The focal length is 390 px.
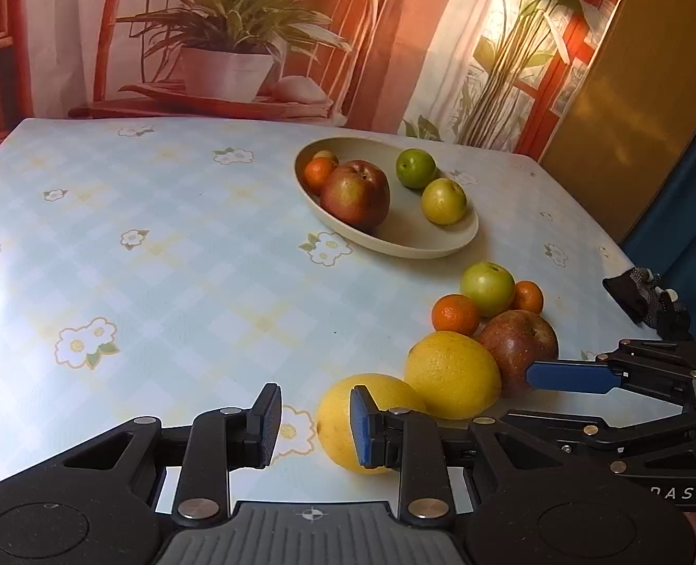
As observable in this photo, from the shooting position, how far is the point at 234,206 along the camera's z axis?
0.338 m

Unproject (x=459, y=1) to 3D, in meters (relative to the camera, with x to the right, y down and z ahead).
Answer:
(0.195, -0.464, 0.507)

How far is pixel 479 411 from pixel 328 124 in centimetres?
55.2

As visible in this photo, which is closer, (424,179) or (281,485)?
(281,485)

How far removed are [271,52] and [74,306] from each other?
0.465 m

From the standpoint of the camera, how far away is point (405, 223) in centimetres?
38.4

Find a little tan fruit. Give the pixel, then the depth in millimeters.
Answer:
(326, 156), 385 millimeters

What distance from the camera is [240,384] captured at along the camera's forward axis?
0.743 feet

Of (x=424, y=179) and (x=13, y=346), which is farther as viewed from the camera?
(x=424, y=179)

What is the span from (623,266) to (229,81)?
670 mm

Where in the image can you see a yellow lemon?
(345, 426)

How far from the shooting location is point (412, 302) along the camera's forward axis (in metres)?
0.317

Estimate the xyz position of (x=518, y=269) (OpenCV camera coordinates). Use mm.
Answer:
(185, -15, 397)

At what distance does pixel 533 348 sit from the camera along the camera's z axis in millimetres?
241

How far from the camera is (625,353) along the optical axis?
19.5 cm

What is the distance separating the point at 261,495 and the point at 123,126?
17.26 inches

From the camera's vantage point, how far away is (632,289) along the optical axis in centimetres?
42.3

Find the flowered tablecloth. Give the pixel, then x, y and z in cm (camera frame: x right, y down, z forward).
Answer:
(153, 272), at (-14.2, -0.9, 26.3)

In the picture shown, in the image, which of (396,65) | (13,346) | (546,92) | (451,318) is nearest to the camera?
(13,346)

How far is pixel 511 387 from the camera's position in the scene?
24.6 cm
